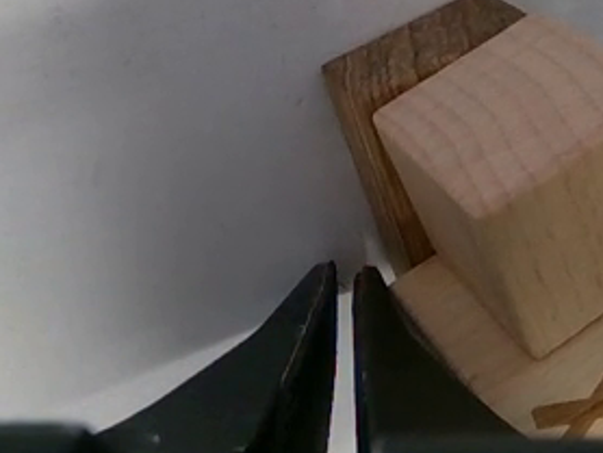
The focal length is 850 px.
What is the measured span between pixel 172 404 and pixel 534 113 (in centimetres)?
5.5

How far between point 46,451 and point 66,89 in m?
0.09

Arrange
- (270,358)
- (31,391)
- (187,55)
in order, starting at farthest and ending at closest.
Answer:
(31,391)
(187,55)
(270,358)

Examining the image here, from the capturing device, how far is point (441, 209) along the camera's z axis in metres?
0.11

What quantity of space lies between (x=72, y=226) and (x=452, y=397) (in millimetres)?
67

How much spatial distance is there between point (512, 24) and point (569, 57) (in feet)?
0.04

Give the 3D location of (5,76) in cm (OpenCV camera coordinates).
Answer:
(-3.9, -2.0, 11.4)

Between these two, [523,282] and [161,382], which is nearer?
[523,282]

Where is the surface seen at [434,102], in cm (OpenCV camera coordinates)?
(1.8, -1.7, 11.3)

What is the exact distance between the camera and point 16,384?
0.461 ft

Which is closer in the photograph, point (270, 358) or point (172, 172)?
point (270, 358)

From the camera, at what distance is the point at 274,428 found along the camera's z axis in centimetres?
8.0

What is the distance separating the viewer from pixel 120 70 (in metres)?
0.12

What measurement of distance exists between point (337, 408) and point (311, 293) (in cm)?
4.1

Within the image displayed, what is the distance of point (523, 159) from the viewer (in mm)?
101

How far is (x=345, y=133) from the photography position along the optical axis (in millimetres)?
133

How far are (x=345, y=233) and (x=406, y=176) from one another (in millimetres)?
31

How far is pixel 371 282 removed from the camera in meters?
0.13

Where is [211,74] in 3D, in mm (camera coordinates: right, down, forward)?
(-13, -22, 125)

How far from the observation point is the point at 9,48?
113 mm

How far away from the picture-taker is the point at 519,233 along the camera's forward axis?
0.10m

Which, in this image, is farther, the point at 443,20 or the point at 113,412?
the point at 113,412

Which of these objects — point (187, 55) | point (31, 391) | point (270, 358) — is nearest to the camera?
point (270, 358)
